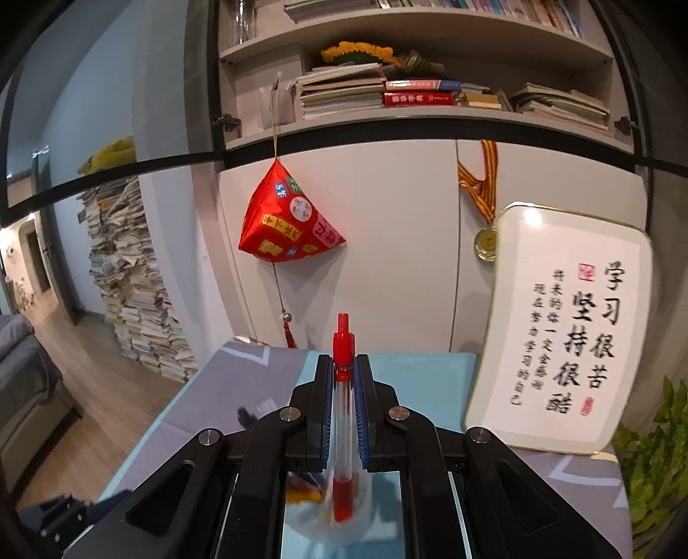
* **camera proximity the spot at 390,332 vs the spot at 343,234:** The spot at 343,234
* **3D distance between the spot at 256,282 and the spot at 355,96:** 49 cm
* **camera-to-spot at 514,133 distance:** 36 cm
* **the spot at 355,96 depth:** 44 cm
